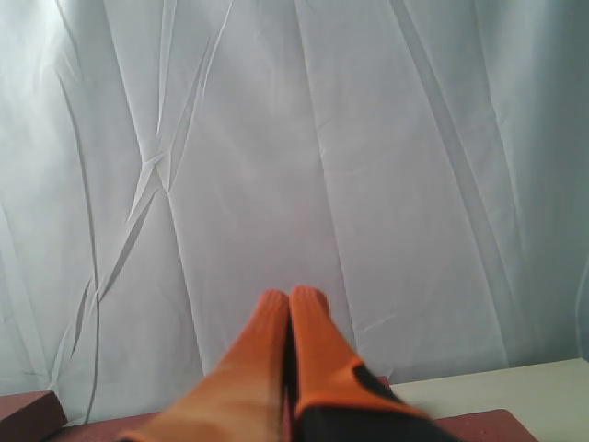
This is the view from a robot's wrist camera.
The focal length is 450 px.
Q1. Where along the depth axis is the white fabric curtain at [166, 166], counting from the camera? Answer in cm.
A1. 68.2 cm

